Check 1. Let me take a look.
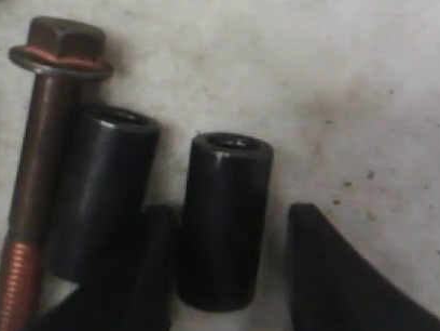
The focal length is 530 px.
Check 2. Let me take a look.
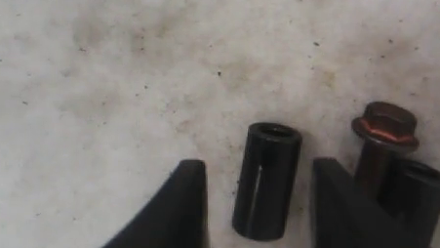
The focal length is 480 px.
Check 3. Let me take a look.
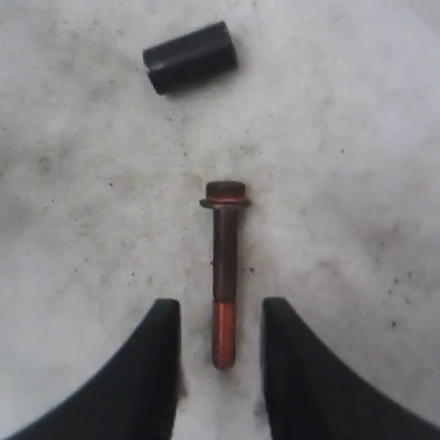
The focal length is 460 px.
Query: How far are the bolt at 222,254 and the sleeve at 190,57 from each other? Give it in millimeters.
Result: The direct distance between the bolt at 222,254 and the sleeve at 190,57 works out to 75mm.
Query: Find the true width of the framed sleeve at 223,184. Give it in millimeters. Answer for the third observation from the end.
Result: A gripper closing on the framed sleeve at 223,184 needs an opening of about 17mm.
